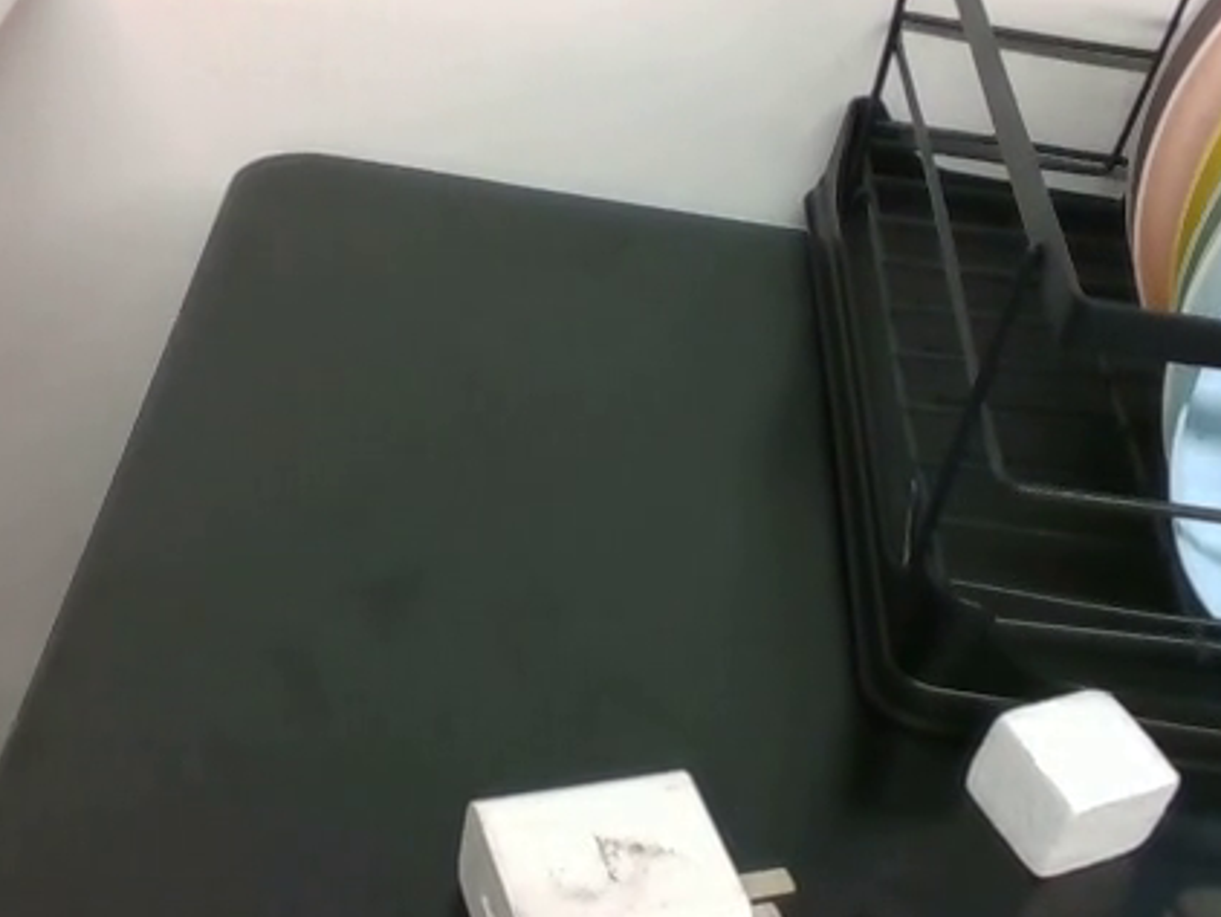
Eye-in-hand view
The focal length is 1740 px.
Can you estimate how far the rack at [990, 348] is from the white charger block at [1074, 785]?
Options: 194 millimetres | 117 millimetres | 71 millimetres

117 millimetres

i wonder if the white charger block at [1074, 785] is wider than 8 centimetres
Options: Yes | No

No

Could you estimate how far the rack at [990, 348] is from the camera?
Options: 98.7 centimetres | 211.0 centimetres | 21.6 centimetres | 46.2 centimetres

46.2 centimetres

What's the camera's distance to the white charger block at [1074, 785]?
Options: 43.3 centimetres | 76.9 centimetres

43.3 centimetres

